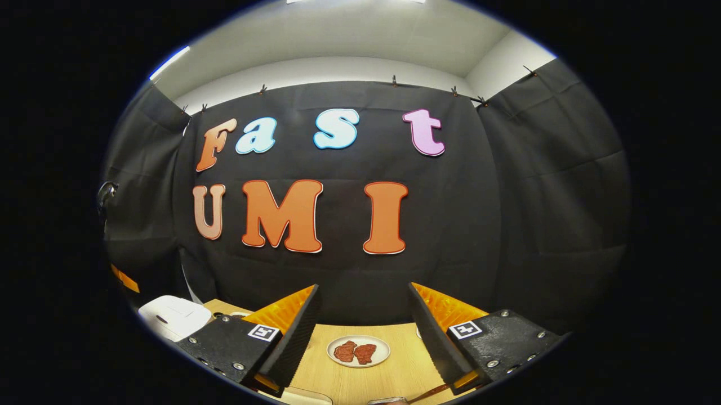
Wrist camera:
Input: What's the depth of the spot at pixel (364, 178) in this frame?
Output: 68.3 cm
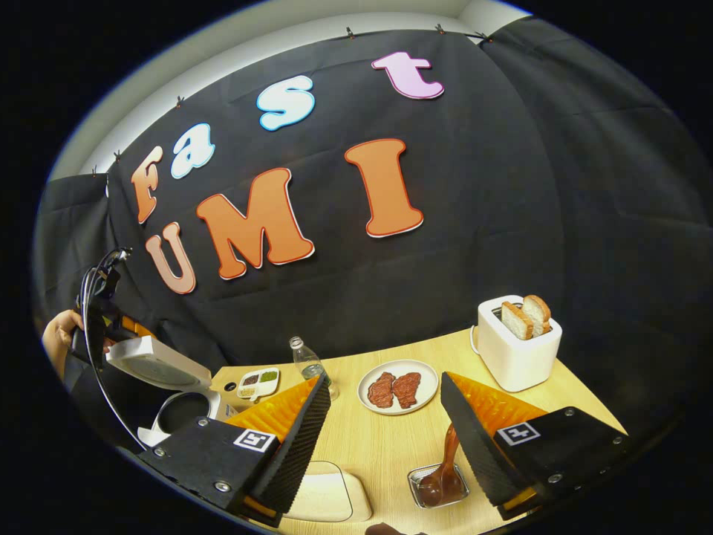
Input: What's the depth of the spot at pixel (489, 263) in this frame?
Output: 62.9 cm
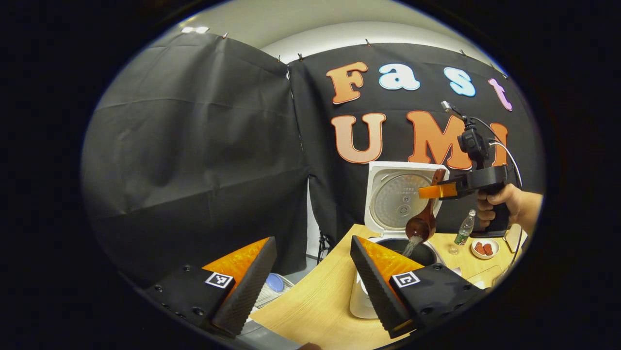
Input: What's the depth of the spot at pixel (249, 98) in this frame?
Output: 67.0 cm
